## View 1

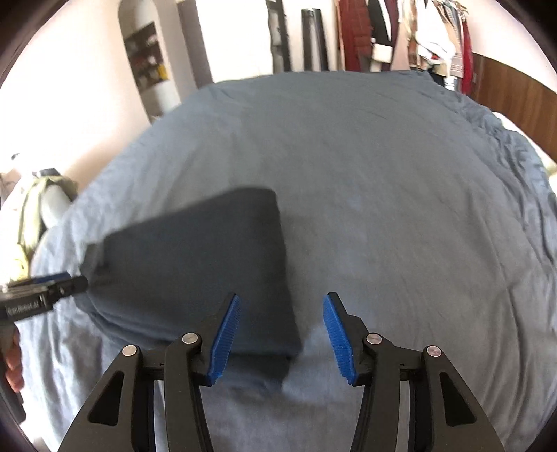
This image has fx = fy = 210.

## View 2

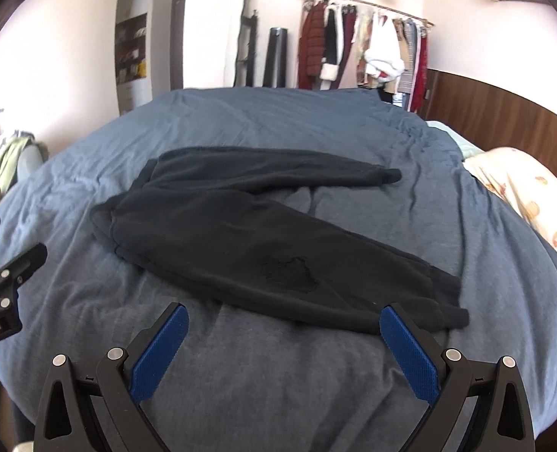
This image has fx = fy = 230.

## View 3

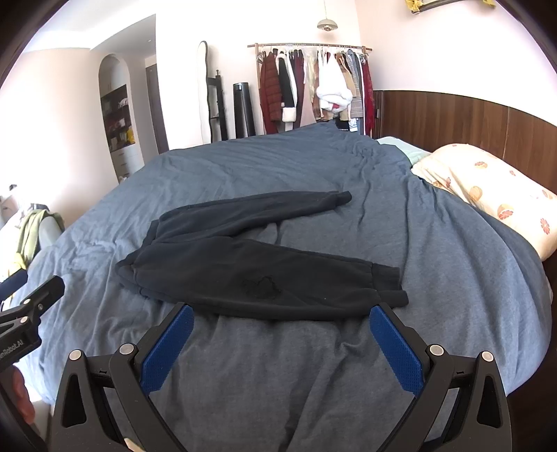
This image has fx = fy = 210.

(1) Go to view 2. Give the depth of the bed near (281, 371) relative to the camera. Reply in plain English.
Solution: Maybe 6.8 inches.
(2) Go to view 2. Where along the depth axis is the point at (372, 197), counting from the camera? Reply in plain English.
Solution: Approximately 16.4 inches.
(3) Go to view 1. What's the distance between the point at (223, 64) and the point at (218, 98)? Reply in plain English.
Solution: It's about 40.4 inches.
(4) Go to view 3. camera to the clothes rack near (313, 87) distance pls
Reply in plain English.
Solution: Roughly 52.5 inches.
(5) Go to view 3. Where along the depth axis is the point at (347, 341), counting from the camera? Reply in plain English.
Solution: Roughly 9.8 inches.
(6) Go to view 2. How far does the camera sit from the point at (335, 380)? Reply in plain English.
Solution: 6.5 inches or so.
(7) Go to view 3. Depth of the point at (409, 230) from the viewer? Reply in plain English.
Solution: That's 16.6 inches.
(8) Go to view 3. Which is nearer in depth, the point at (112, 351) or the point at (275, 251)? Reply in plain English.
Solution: The point at (112, 351) is nearer the lens.
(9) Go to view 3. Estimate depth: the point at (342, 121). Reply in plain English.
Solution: Roughly 60.6 inches.
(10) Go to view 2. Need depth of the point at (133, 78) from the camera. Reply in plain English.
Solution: It's roughly 106.7 inches from the lens.
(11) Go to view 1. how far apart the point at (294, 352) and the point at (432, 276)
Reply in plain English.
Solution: Approximately 6.6 inches.
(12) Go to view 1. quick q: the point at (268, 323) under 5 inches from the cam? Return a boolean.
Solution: False
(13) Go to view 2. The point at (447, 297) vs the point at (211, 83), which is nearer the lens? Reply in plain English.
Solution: The point at (447, 297).
